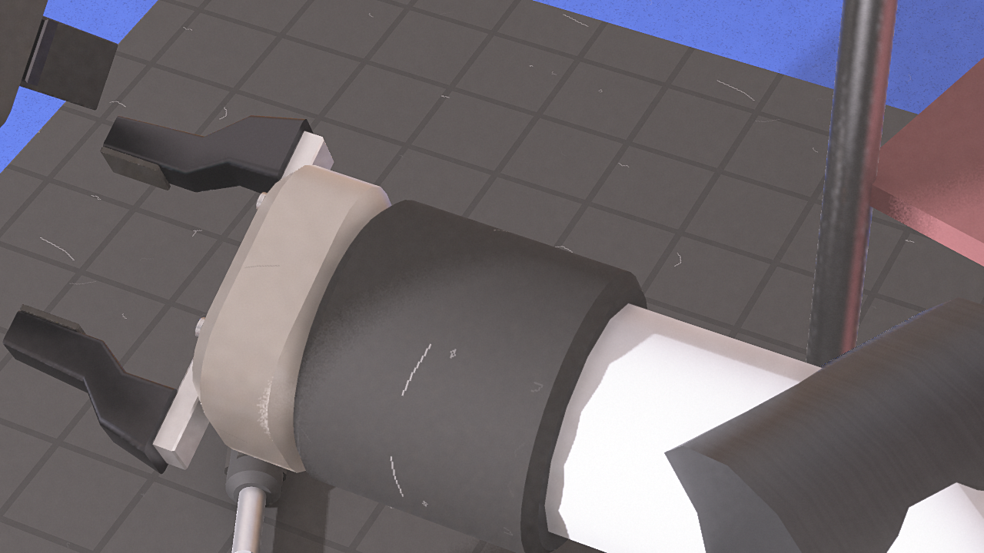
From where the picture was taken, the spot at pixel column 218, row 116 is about 111.7 cm away.
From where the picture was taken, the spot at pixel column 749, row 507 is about 59.6 cm away.
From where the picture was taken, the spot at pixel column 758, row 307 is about 103.8 cm away.
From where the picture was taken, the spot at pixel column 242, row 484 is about 95.4 cm away.
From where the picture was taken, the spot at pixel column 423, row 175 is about 109.1 cm away.
